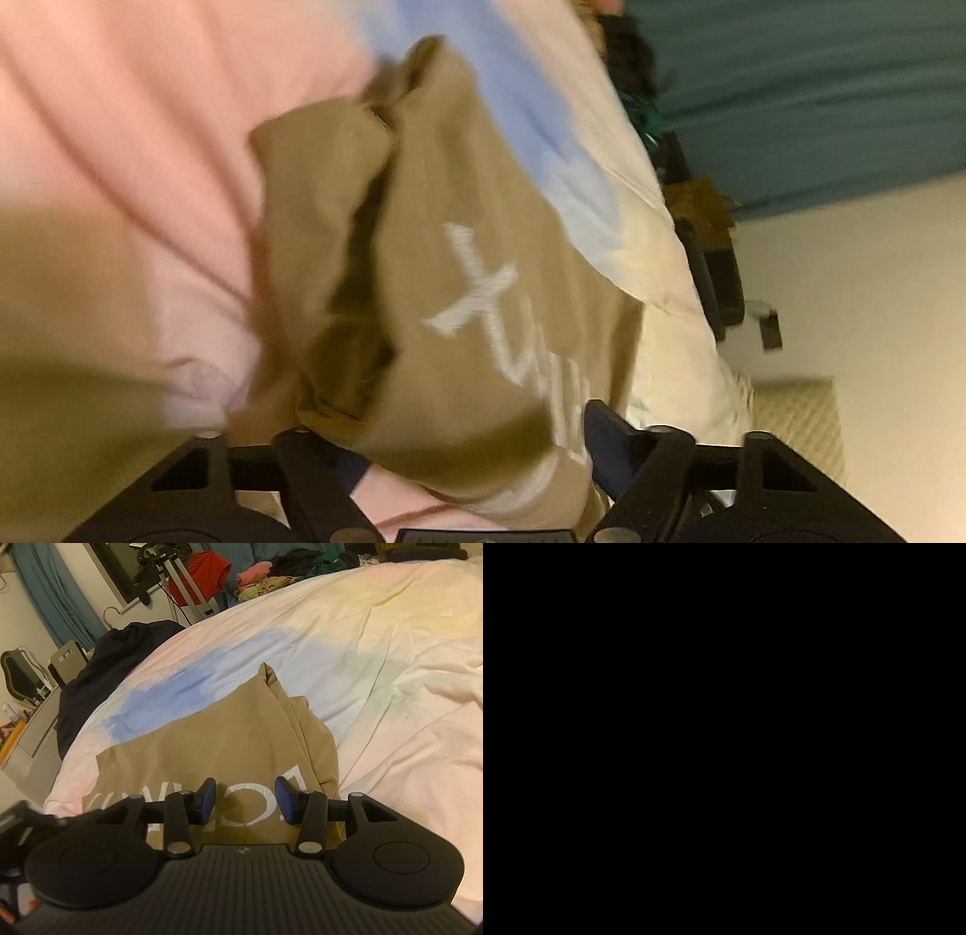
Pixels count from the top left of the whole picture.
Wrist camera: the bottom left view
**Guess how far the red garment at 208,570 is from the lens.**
0.981 metres

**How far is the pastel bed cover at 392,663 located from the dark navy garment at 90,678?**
0.681 metres

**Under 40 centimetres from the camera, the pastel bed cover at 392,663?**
yes

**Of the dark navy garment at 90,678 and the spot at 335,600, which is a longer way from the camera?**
the dark navy garment at 90,678

